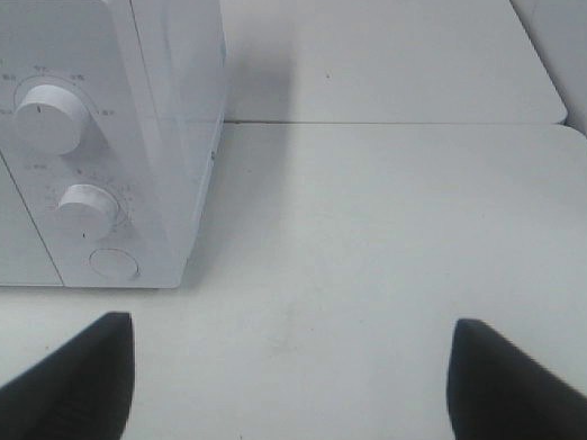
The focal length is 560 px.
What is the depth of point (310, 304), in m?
0.440
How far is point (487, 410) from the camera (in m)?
0.103
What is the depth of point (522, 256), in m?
0.473
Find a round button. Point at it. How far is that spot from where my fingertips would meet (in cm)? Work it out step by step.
Where the fingertips would meet: at (298, 354), depth ≈ 12.0 cm
Round button: at (53, 119), depth ≈ 31.1 cm
Forward = object depth - fingertip depth = 31.1 - 12.0 = 19.1 cm
Right of the fingertips ≈ -13.4 cm
Down from the fingertips ≈ -8.0 cm
Straight-line distance = sqrt(forward^2 + right^2 + down^2) = sqrt(19.1^2 + (-13.4)^2 + (-8.0)^2) = 24.7 cm
